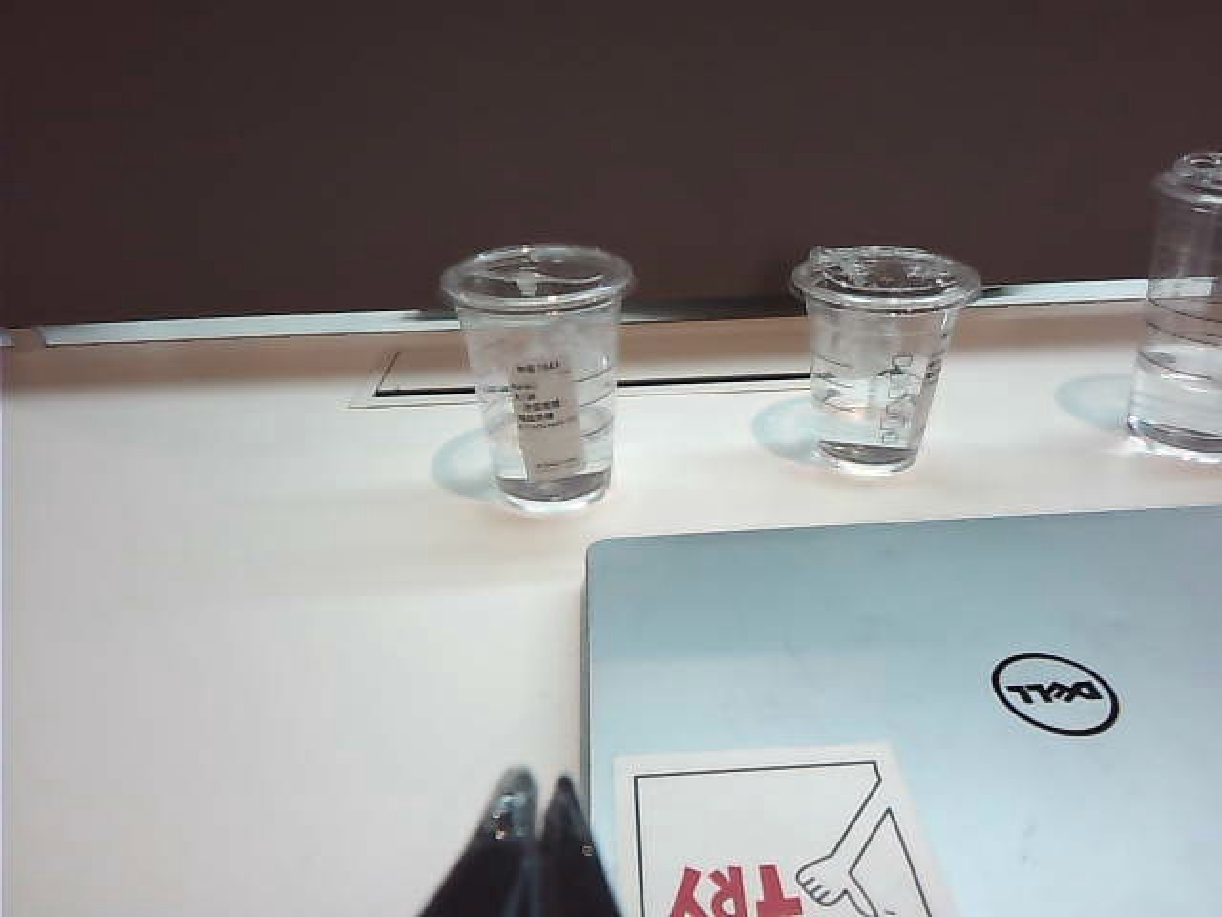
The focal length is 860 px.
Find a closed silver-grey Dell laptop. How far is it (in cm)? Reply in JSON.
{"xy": [898, 652], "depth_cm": 32.6}
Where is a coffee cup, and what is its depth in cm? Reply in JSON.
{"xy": [883, 356], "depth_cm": 44.7}
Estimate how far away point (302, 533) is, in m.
0.451
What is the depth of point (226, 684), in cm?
35.2
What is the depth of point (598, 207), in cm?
67.1
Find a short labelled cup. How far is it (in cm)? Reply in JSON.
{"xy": [539, 375], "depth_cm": 41.7}
